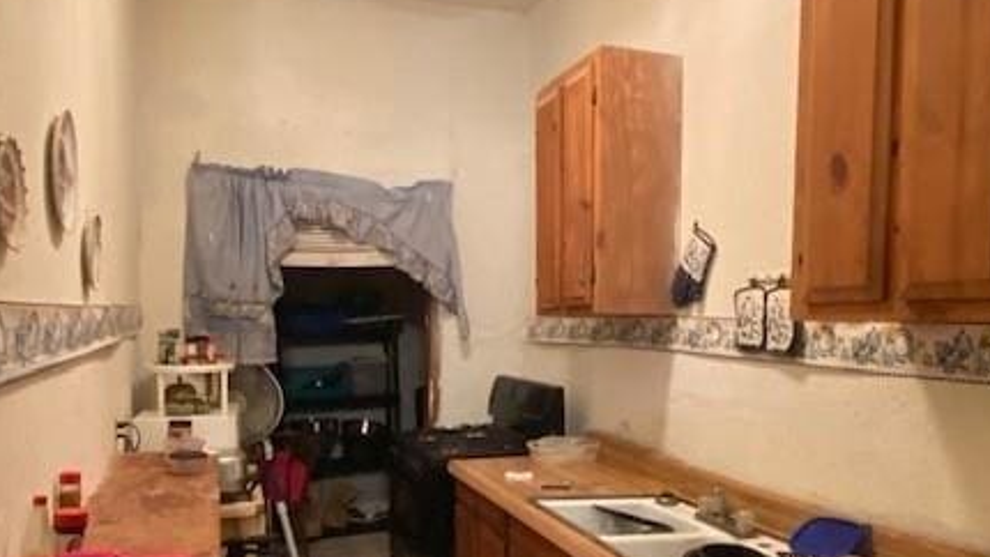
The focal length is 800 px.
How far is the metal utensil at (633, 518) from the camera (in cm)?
249.0
